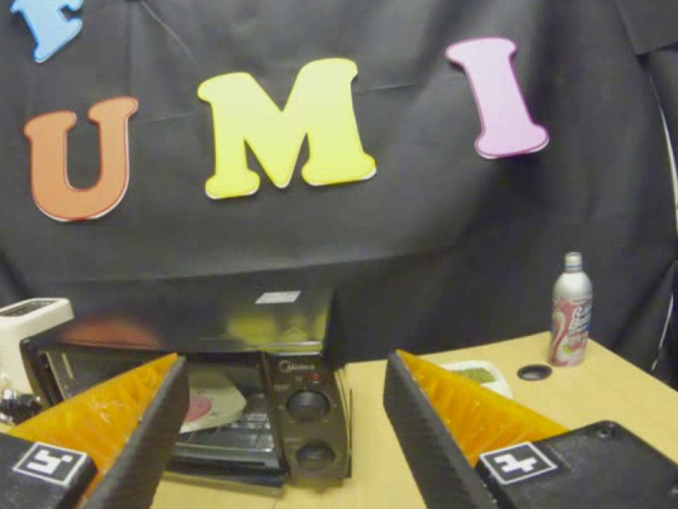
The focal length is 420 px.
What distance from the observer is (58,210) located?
0.791 metres

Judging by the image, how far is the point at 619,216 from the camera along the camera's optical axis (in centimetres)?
77.6

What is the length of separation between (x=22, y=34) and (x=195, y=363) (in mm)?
1171

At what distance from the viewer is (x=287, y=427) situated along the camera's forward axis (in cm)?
35.3

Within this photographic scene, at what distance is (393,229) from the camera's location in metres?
0.815

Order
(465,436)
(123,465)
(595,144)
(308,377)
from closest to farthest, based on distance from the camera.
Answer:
(123,465), (465,436), (308,377), (595,144)

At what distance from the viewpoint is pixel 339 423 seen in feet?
1.146

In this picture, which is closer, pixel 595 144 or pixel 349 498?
pixel 349 498

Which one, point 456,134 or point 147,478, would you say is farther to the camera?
point 456,134

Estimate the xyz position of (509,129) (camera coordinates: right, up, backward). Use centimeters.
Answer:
(37.1, 28.4, -77.7)

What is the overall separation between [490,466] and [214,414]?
45.1 cm

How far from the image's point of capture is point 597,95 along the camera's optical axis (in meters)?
0.746

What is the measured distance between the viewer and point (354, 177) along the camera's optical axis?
2.642ft

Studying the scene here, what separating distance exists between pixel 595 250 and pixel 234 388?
0.797 metres

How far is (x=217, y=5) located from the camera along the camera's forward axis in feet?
2.471

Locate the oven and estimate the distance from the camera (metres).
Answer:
[239, 397], 0.488 metres

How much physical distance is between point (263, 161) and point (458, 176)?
1.324ft

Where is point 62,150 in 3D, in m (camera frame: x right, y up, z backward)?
(-0.649, 0.262, -0.772)
